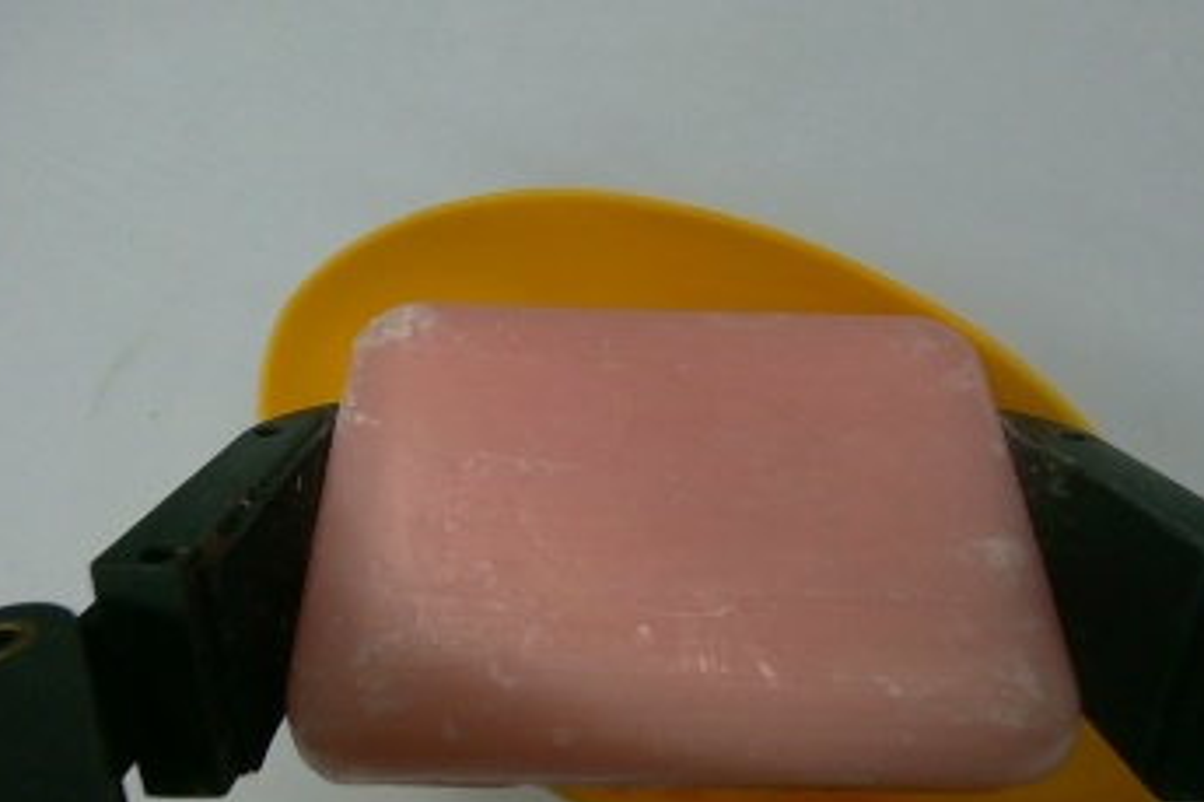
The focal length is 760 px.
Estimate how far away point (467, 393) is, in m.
0.081
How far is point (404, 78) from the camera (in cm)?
21.2
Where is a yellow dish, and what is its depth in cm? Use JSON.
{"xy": [540, 246], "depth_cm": 12.3}
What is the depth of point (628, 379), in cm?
8.2
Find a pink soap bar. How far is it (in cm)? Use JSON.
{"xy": [673, 572], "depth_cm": 7.3}
